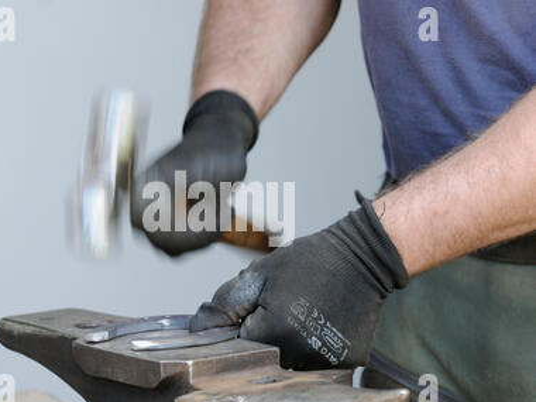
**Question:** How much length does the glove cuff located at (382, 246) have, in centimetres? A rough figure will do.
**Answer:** 9 cm.

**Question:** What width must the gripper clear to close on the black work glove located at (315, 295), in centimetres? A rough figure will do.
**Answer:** 11 cm.

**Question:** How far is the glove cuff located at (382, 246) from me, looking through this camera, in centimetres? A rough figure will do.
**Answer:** 114 cm.

